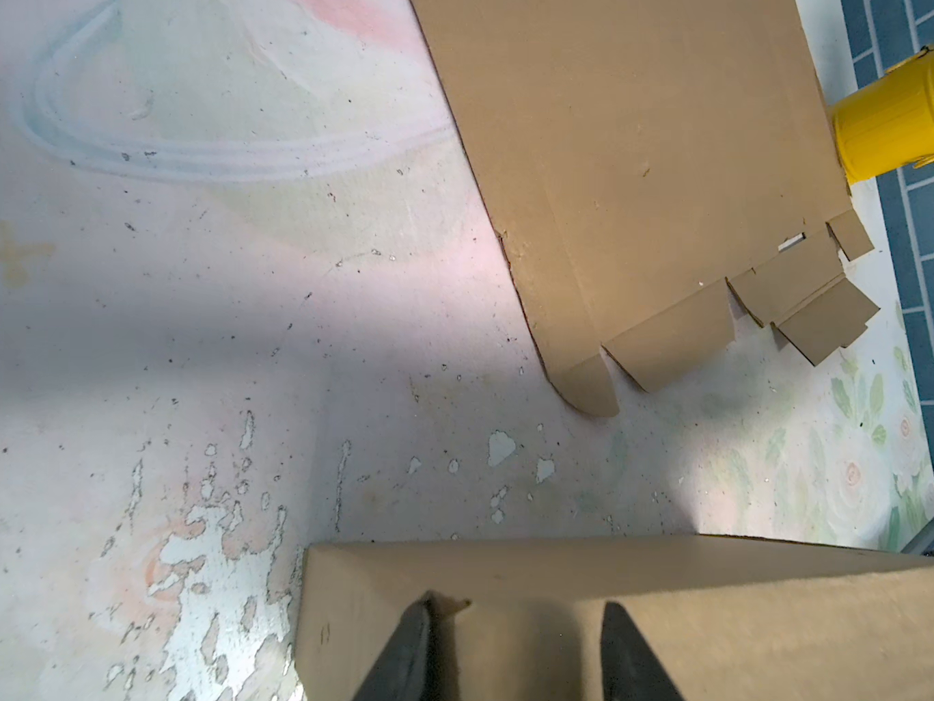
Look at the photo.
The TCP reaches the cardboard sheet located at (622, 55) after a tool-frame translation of 9.6 cm right, 12.6 cm up and 37.3 cm forward.
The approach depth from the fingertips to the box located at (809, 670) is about 1.6 cm.
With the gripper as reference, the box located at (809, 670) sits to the right.
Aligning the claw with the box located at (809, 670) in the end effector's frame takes 8.4 cm right and 4.2 cm down.
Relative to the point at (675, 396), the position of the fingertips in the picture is lower.
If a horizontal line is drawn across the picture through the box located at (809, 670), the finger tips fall above it.
